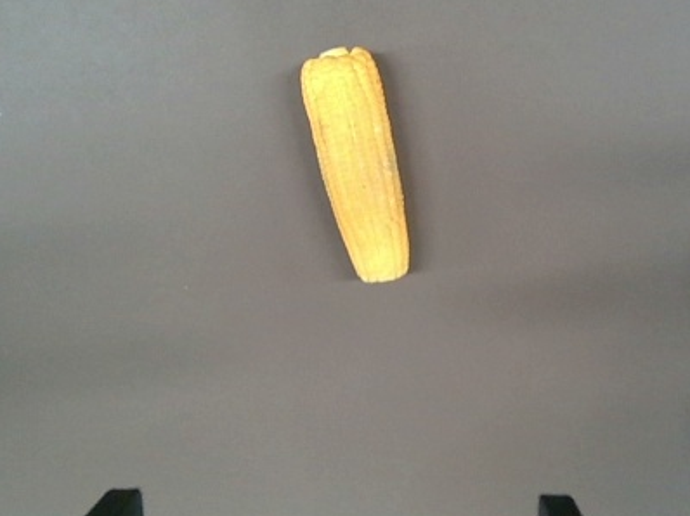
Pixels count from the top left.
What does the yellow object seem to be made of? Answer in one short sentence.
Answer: It could be plastic or real corn, but the photo doesn't make clear which.
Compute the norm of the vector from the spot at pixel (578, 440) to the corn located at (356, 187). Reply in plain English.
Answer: I get 273 mm.
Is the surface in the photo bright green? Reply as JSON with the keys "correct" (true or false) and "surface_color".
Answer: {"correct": false, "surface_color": "gray"}
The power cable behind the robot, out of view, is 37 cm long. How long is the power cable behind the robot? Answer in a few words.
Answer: 37 cm
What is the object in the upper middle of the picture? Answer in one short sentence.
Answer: It looks like an ear of corn without its husk.
